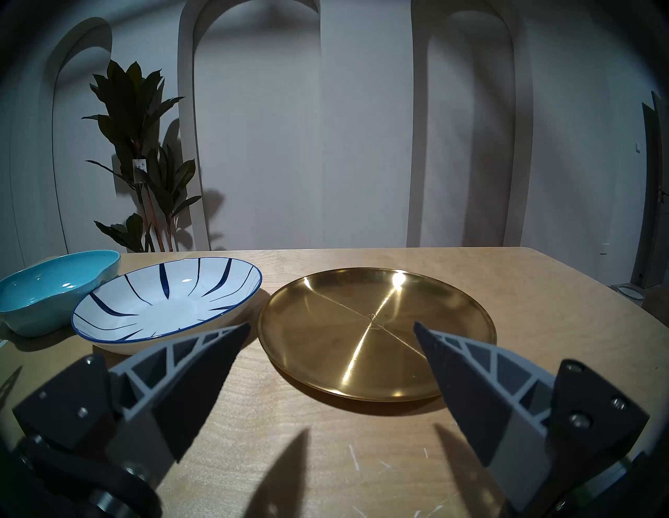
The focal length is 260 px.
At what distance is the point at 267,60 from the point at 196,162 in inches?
29.84

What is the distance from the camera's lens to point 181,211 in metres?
1.451

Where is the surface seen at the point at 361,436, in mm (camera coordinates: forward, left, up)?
(146, -19, -109)

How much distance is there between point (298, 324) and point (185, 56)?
5.912 feet

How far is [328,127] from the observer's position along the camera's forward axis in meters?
1.333

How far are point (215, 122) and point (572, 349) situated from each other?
1.849 metres

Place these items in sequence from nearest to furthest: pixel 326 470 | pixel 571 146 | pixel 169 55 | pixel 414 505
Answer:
pixel 414 505 < pixel 326 470 < pixel 169 55 < pixel 571 146

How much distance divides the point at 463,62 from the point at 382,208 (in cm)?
110.6

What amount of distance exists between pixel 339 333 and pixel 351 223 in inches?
50.80

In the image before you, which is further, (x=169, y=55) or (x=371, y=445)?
(x=169, y=55)

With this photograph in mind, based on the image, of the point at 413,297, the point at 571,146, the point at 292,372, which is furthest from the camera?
the point at 571,146

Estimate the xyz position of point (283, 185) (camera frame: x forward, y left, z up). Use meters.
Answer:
(1.613, 0.308, 0.476)

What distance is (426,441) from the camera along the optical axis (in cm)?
14.0

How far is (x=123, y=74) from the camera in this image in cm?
90.9

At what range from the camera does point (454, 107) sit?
149.0 centimetres

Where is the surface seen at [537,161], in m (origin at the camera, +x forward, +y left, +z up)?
(1.408, -1.309, 0.621)

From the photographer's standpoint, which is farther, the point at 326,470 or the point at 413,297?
the point at 413,297

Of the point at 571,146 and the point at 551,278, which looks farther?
the point at 571,146

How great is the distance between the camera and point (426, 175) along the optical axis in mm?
1620

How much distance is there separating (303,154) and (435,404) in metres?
1.601

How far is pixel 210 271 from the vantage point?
0.345 meters

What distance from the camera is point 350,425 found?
0.153 meters

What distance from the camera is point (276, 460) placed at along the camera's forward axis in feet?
0.429
